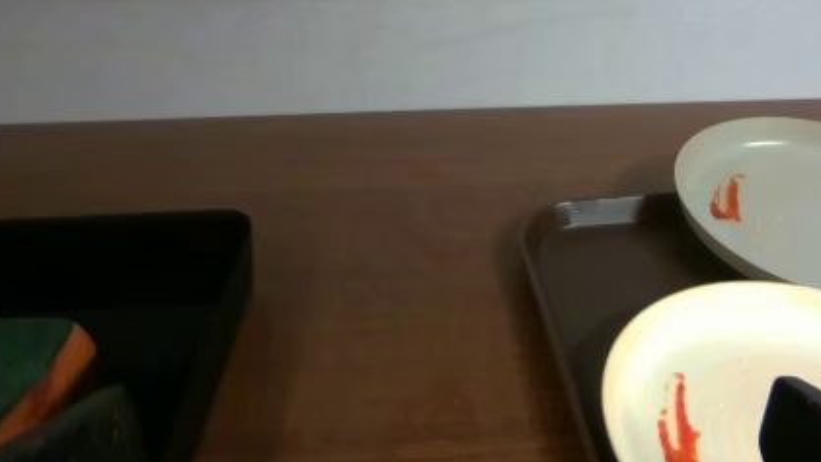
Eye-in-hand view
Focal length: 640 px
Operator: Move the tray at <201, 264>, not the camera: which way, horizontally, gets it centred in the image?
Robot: right
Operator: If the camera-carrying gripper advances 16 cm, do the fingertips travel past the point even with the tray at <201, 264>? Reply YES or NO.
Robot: NO
